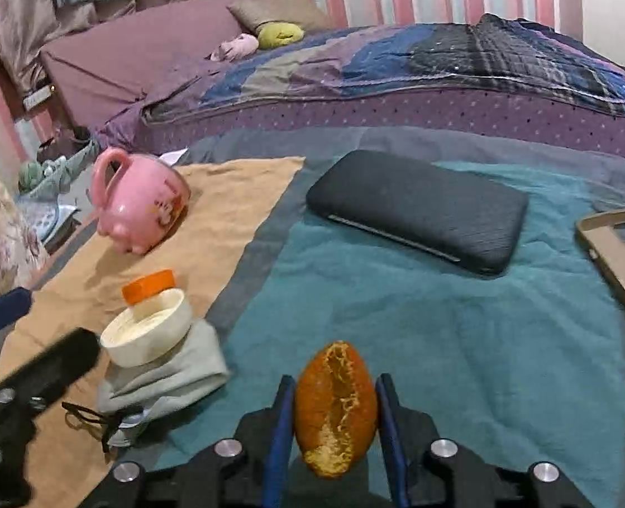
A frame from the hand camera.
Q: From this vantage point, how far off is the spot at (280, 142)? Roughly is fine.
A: Approx. 0.37 m
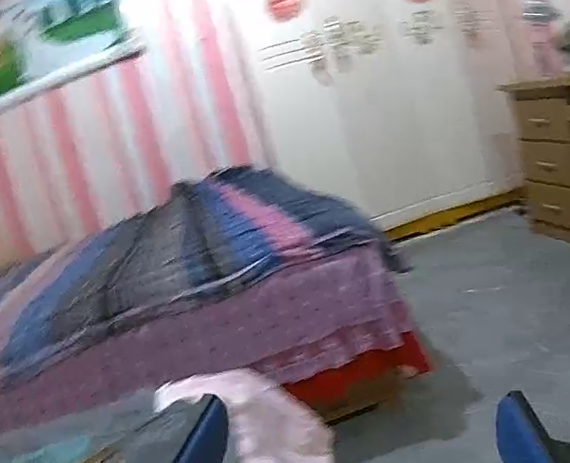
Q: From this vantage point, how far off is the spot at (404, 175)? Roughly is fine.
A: Approx. 2.47 m
